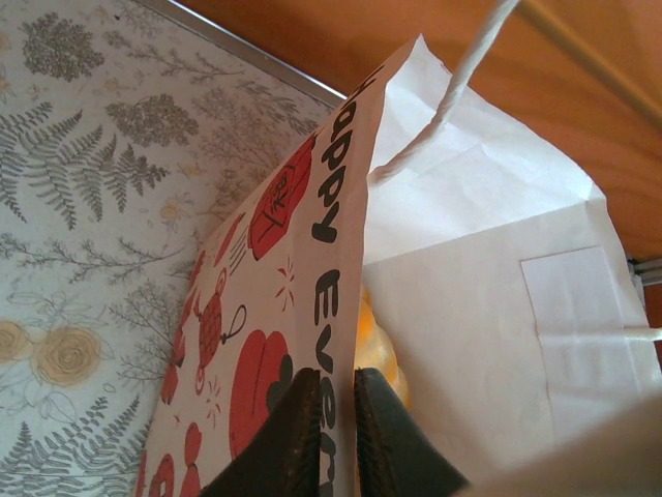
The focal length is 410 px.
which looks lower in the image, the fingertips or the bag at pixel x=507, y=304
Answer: the fingertips
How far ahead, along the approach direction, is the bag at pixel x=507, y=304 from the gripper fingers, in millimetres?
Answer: 121mm
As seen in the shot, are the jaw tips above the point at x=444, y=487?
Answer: yes
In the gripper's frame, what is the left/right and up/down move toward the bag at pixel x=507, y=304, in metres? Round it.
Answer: 0.10m right, then 0.06m down
